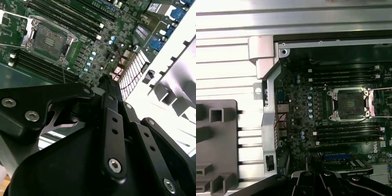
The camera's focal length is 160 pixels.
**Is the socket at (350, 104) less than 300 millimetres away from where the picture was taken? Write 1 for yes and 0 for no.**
0

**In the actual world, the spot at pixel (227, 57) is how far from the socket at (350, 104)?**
305 millimetres

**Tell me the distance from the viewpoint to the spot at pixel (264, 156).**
212 millimetres

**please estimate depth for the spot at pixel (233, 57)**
392 millimetres

